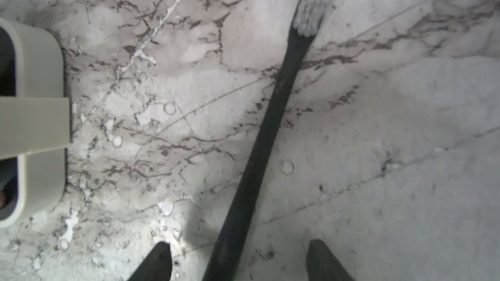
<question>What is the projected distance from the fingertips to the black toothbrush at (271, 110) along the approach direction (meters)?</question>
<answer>0.023 m</answer>
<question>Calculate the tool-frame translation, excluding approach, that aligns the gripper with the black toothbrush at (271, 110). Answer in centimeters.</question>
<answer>Right 1.1 cm; up 4.8 cm</answer>
